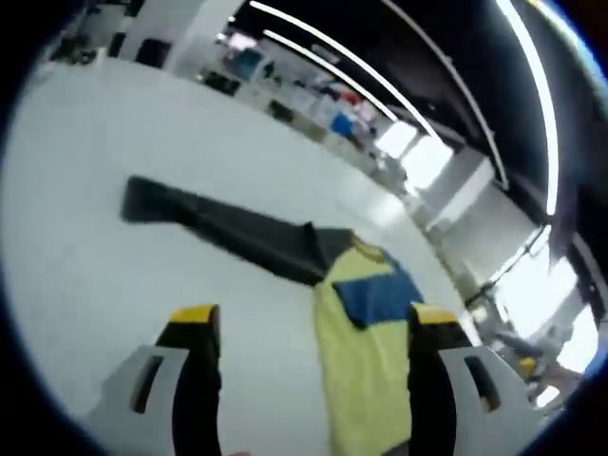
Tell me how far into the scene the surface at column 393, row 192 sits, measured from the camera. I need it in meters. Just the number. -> 2.34
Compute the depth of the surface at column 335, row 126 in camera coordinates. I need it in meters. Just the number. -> 2.41
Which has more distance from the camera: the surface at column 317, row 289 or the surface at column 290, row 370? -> surface at column 317, row 289
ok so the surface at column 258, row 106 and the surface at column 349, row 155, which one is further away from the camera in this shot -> surface at column 349, row 155
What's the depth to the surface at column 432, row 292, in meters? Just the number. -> 0.55
